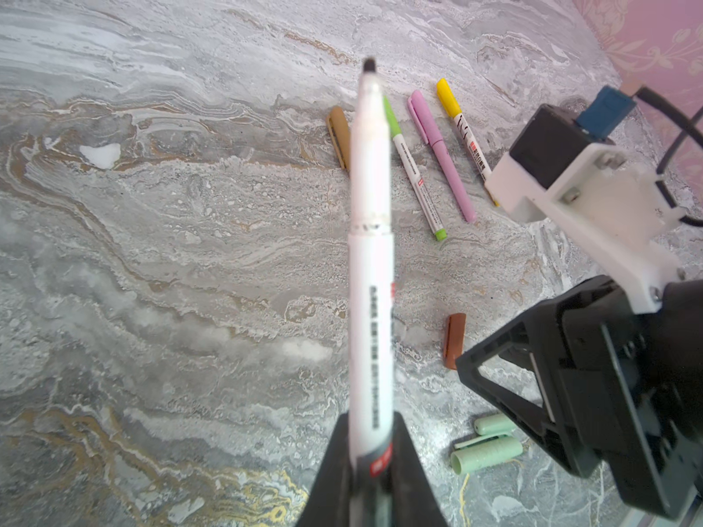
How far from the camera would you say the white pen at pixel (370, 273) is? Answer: roughly 6.2 cm
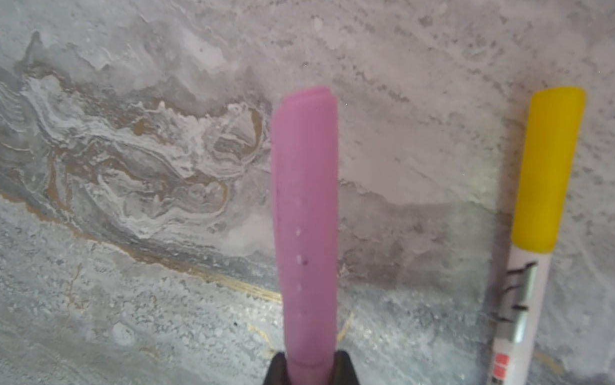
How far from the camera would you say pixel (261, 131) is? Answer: roughly 11.5 cm
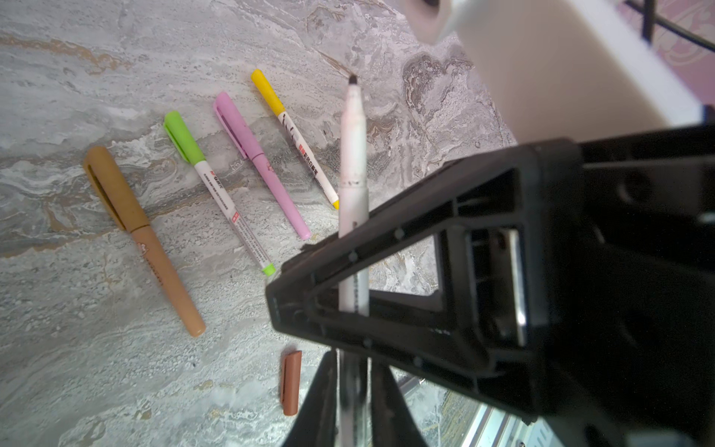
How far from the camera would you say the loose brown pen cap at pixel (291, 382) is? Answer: roughly 19.7 cm
